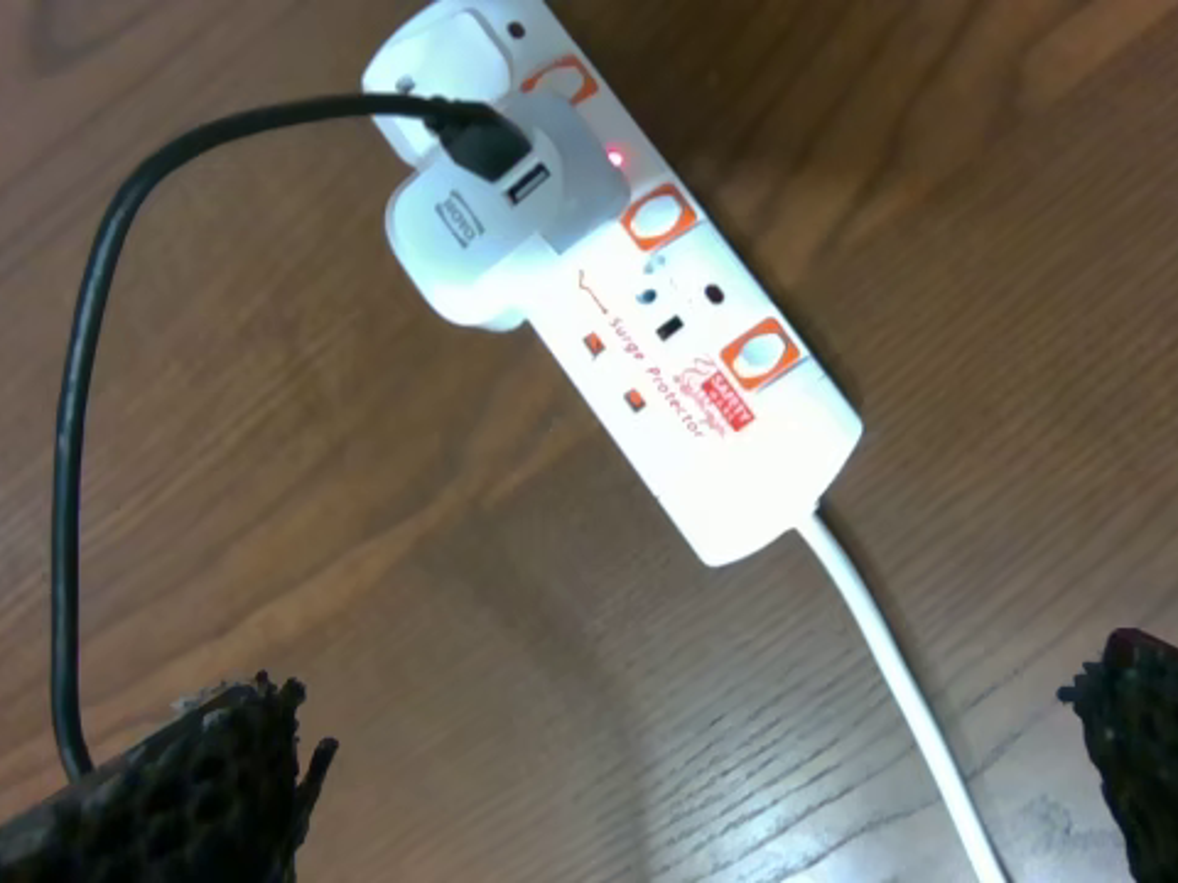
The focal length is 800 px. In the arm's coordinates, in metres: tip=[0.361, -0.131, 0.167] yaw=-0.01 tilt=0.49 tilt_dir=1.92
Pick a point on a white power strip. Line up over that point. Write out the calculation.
White power strip: pixel (683, 391)
Going straight down, the gripper lands at: (764, 557)
Gap right in the picture ~ -0.024 m
Gap up in the picture ~ 0.055 m
Picture right, in the arm's axes = (cos(yaw), sin(yaw)) = (cos(-0.01), sin(-0.01)) = (1.000, -0.010)
Picture up, in the arm's axes = (-sin(yaw), cos(yaw)) = (0.010, 1.000)
Move = gap right * picture right + gap up * picture up = -0.024 * (1.000, -0.010) + 0.055 * (0.010, 1.000) = (-0.023, 0.055) m
Goal = tip + move = (0.361, -0.131) + (-0.023, 0.055) = (0.338, -0.076) m
Distance to move = sqrt((-0.023)**2 + 0.055**2) = 0.060 m
Lined up before the move (within 0.02 m)? 0.060 >= 0.02, so no
